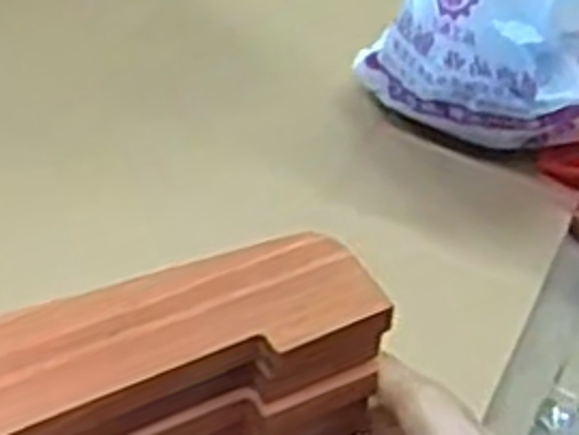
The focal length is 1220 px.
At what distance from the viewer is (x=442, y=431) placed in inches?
18.61

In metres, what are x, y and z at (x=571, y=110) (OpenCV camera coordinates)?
(0.166, -0.063, 0.707)

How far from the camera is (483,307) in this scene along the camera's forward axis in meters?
0.695

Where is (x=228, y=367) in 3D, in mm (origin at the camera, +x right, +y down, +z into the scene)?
(-23, 56, 462)

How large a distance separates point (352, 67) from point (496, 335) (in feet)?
0.689

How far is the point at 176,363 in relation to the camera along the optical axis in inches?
17.88

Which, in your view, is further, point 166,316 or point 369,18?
point 369,18

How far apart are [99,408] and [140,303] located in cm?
4.1

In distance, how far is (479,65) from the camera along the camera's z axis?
68.8cm

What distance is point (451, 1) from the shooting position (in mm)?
687

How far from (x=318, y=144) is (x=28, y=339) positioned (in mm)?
363

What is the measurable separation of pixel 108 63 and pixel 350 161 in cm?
19.4

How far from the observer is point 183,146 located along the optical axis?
0.804 metres

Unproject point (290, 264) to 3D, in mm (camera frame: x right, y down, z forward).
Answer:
(1, 18, 481)

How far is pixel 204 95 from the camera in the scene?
82.0cm

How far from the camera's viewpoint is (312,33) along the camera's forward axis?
32.84 inches

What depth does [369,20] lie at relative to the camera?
0.820 metres

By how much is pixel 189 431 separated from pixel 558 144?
37.1 cm

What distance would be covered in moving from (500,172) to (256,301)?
12.62 inches
